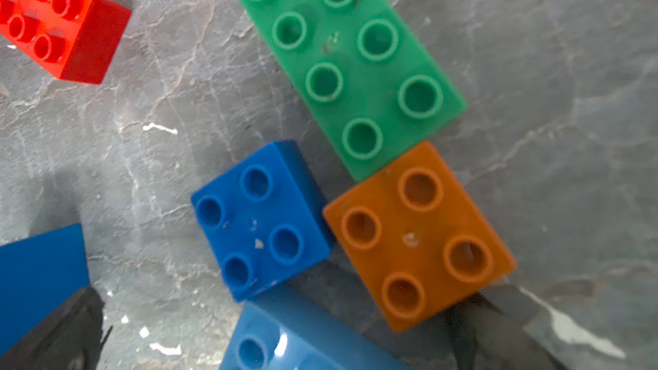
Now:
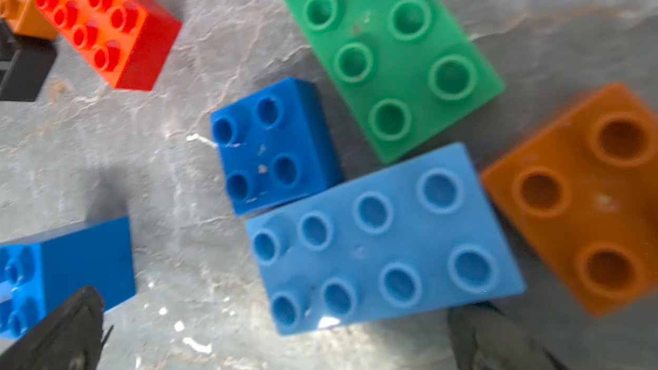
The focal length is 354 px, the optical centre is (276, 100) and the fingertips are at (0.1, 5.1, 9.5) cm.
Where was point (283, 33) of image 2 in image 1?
[238, 11]
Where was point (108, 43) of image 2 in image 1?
[50, 32]
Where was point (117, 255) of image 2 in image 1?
[69, 266]
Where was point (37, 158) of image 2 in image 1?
out of view
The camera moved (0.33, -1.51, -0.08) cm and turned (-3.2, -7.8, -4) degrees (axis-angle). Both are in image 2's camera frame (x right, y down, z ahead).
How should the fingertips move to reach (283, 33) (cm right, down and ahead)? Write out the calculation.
Match in image 1: (238, 11)
Lens distortion: small
Without the rotation = (238, 11) rotated by (3.2, 7.8, 4) degrees = (293, -11)
Disparity in y = -11 − 33 = -44 px
Pixels from centre = -11 − 100 = -111 px
Depth = (focal length × move down − pixels from centre × move ahead) ÷ disparity = (354 × (-1.51) − (-111) × (-0.08)) ÷ (-44) = (-534.54 − 8.88) ÷ (-44) = -543.42 ÷ (-44) = 12.4 cm
Right of the camera ≈ 0.2 cm
Down from the camera ≈ -2.2 cm
Offset = (right, down, depth) − fingertips = (0.2, -2.2, 12.4) − (0.1, 5.1, 9.5) = (0.1, -7.3, 2.9) cm
Is that point where the fingertips would close? no
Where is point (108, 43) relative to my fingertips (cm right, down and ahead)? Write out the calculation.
Match in image 1: (50, 32)
Lens distortion: small
Without the rotation = (50, 32) rotated by (3.2, 7.8, 4) degrees = (116, 4)
Disparity in y = 4 − 43 = -39 px
Pixels from centre = 4 − 100 = -96 px
Depth = (focal length × move down − pixels from centre × move ahead) ÷ disparity = (354 × (-1.51) − (-96) × (-0.08)) ÷ (-39) = (-534.54 − 7.68) ÷ (-39) = -542.22 ÷ (-39) = 13.9 cm
Right of the camera = (x − centre x) × depth ÷ focal length = (108 − 276) × 13.9 ÷ 354 = -6.6 cm
Down from the camera = (y − centre y) × depth ÷ focal length = (43 − 100) × 13.9 ÷ 354 = -2.2 cm
Offset = (right, down, depth) − fingertips = (-6.6, -2.2, 13.9) − (0.1, 5.1, 9.5) = (-6.7, -7.3, 4.4) cm
Is that point where the fingertips would close? no
